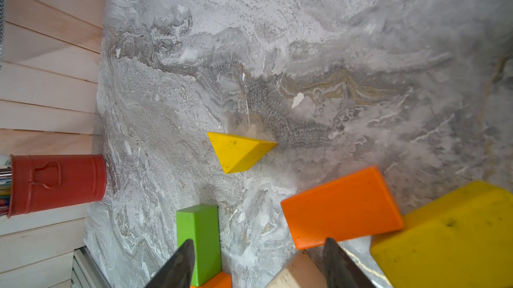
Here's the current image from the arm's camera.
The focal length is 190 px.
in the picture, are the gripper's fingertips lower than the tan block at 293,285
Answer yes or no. No
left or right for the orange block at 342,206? Right
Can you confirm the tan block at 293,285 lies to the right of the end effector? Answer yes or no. Yes
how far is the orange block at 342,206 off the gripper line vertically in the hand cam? 1.2 cm up
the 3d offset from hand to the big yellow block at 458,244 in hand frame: 8.3 cm right, 1.6 cm up, 0.8 cm back
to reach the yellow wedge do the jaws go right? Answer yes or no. No
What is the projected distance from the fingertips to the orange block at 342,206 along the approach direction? About 1.6 cm
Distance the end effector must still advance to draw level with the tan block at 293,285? About 0.6 cm
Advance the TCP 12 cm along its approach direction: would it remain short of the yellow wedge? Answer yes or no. No
